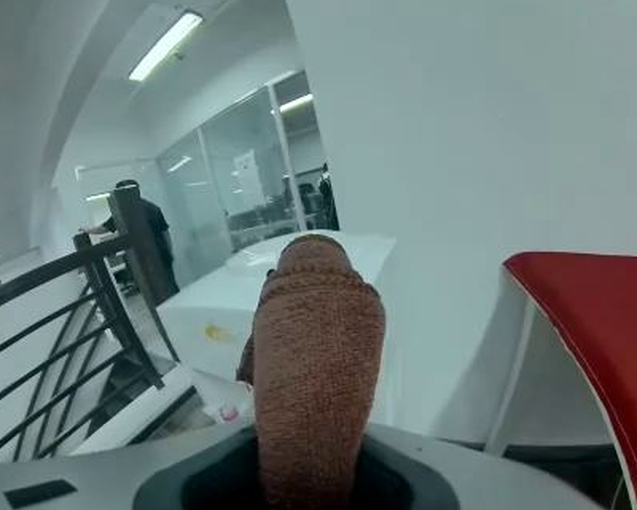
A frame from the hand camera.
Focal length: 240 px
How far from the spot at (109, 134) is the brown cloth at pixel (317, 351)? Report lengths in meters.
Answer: 4.638 m
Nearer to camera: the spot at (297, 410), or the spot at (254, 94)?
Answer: the spot at (297, 410)
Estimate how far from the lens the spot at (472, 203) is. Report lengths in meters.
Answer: 0.462 m
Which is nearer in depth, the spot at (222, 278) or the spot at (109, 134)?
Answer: the spot at (222, 278)
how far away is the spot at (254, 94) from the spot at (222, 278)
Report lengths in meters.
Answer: 3.062 m
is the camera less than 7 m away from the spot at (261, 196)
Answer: yes
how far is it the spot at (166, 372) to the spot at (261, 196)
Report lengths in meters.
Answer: 2.242 m
